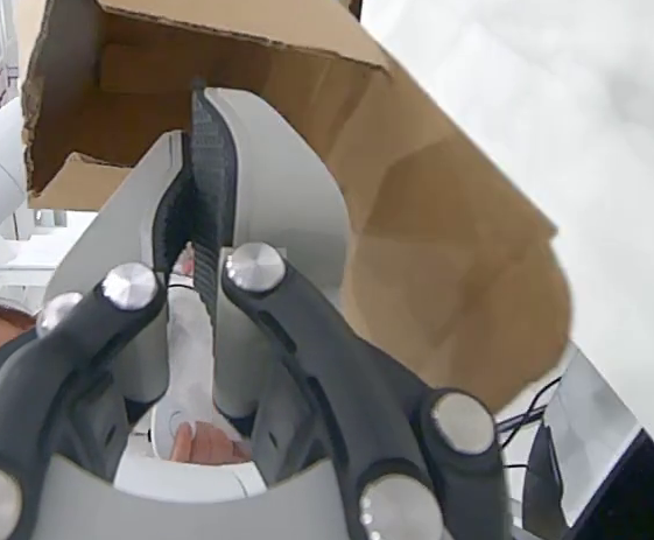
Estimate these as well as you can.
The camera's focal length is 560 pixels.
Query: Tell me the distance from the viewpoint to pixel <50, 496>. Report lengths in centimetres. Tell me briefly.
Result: Pixel <50, 496> is at a depth of 6.4 cm.
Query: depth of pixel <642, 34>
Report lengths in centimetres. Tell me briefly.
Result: From where the picture was taken, pixel <642, 34> is about 30.0 cm away.
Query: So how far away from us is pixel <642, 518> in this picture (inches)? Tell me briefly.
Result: Pixel <642, 518> sits 29.8 in from the camera.
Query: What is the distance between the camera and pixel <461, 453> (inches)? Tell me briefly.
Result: Pixel <461, 453> appears at a camera distance of 3.0 in.
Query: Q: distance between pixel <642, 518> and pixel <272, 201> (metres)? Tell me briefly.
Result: As the crow flies, pixel <642, 518> to pixel <272, 201> is 0.806 m.
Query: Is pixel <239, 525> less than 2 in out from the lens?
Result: No.
